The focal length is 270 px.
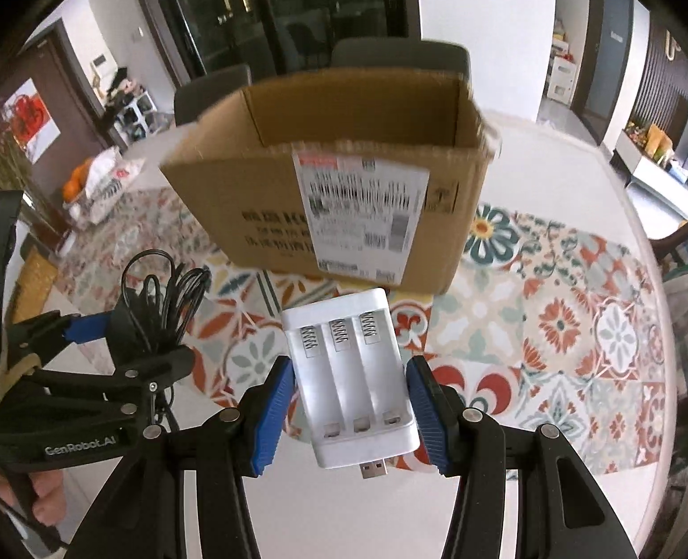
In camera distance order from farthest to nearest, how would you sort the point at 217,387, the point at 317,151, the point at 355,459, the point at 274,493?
the point at 217,387
the point at 274,493
the point at 317,151
the point at 355,459

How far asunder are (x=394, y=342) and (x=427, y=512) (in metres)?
0.163

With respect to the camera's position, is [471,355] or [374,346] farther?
[471,355]

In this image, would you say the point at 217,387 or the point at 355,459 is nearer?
the point at 355,459

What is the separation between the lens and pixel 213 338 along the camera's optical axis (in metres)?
0.257

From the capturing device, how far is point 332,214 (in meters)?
0.180

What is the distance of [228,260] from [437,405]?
0.293m

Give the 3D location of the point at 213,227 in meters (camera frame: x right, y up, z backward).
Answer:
(-0.122, 0.050, -0.234)

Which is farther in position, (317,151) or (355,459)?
(317,151)

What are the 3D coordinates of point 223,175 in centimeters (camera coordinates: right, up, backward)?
(-8.3, 7.3, -16.7)

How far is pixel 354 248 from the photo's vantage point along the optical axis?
209 millimetres

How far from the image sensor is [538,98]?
0.856 metres

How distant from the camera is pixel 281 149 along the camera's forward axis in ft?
0.463

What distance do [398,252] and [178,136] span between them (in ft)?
2.459

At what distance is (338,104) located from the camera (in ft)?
0.785

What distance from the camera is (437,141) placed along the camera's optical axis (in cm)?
24.7

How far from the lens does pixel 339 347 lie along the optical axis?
11.4 centimetres

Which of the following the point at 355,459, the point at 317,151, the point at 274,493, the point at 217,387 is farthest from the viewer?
the point at 217,387

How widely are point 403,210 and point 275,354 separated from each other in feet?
0.548

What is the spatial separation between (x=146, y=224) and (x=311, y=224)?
392 mm

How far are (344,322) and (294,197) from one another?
98mm

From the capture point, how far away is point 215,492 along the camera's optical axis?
4.2cm

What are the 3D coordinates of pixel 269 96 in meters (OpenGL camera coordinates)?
(-0.082, 0.200, -0.243)
